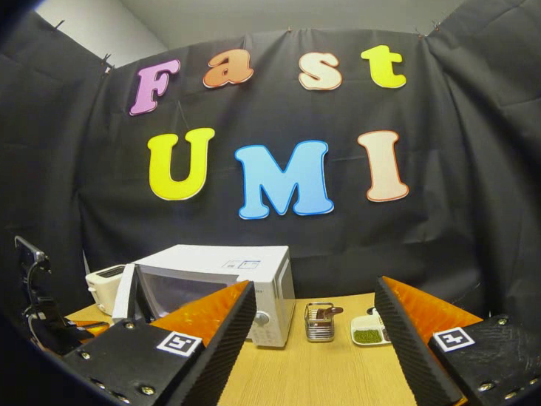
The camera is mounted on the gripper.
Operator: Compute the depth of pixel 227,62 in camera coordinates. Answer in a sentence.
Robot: From the lens, pixel 227,62 is about 90.3 centimetres away.
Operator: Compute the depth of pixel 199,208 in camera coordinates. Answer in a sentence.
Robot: From the lens, pixel 199,208 is about 89.9 centimetres away.
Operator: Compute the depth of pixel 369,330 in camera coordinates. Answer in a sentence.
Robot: From the lens, pixel 369,330 is about 48.8 centimetres away.
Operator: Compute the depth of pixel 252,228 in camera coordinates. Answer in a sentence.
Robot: From the lens, pixel 252,228 is about 86.9 centimetres away.
